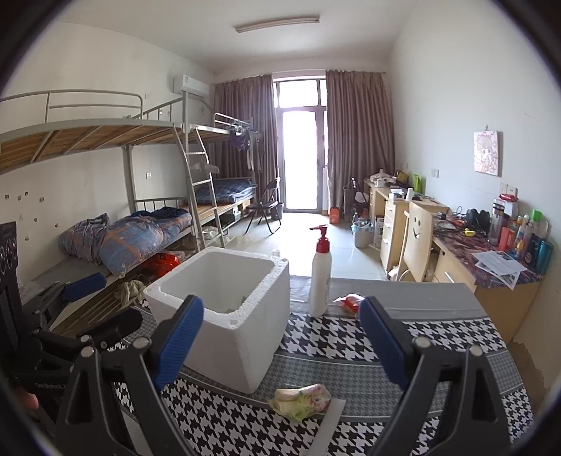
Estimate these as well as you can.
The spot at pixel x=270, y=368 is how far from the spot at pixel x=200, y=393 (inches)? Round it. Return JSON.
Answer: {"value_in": 5}
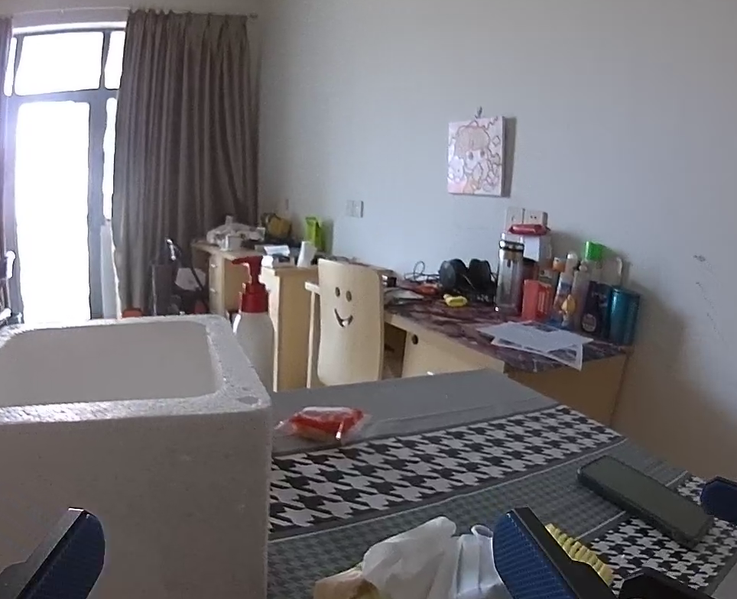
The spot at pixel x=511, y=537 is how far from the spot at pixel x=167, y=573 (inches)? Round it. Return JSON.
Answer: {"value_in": 7}
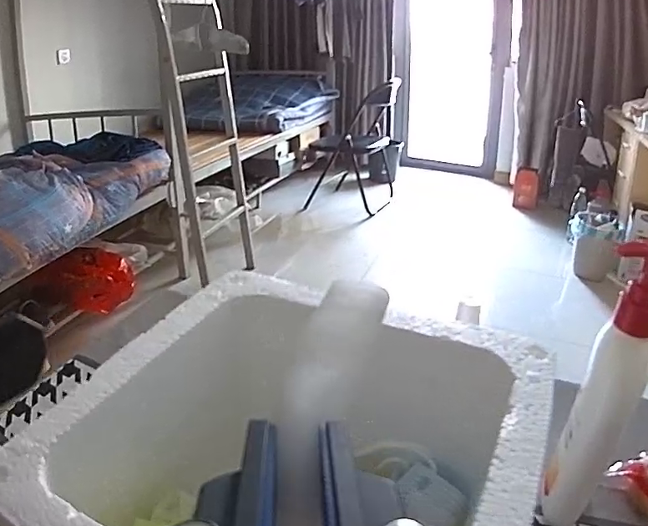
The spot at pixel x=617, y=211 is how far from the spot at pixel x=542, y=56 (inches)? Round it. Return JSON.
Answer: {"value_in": 52}
